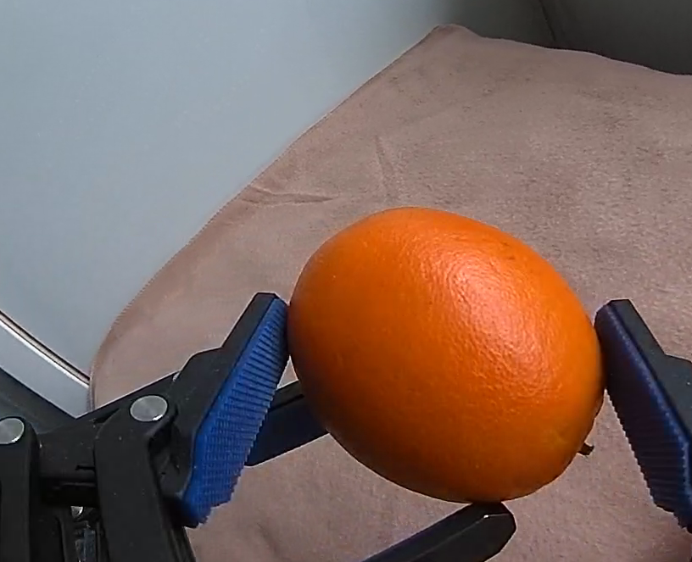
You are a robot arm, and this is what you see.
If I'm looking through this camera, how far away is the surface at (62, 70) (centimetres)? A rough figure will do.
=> Approx. 33 centimetres
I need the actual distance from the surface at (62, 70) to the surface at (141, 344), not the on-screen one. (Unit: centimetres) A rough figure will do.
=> Approx. 22 centimetres
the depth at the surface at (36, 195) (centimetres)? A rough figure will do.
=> Approx. 36 centimetres
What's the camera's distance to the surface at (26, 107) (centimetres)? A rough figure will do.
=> Approx. 33 centimetres
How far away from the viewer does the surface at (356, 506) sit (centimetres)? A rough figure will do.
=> Approx. 24 centimetres
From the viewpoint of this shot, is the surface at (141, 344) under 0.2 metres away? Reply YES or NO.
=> NO
